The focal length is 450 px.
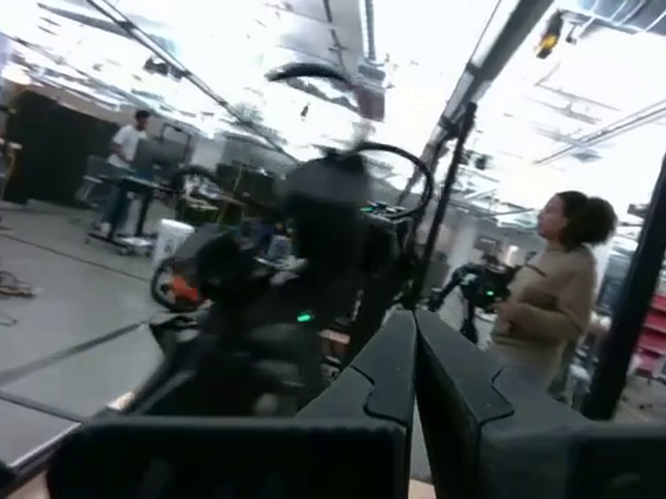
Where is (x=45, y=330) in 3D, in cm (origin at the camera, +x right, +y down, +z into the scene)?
(-190.7, 54.2, 316.7)

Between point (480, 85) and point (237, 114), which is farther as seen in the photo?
point (237, 114)

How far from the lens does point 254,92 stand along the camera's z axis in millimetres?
5446

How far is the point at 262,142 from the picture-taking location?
5.459 m

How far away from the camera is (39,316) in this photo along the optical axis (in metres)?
3.375

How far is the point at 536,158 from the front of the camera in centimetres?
459.8

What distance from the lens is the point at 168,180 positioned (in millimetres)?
5492

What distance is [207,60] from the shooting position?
17.814 feet

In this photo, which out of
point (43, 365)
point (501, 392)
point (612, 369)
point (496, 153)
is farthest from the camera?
point (496, 153)

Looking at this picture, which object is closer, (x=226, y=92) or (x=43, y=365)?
(x=43, y=365)

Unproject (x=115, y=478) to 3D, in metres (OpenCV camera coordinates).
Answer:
(-0.017, 0.018, 0.036)

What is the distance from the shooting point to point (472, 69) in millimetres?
2770

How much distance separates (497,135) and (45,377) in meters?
4.354

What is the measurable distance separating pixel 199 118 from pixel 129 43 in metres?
1.105

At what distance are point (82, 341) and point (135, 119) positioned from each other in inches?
126.94

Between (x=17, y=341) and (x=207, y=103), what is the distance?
347.9 centimetres

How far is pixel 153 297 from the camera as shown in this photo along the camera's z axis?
453.1cm

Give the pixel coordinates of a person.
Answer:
(548, 298)
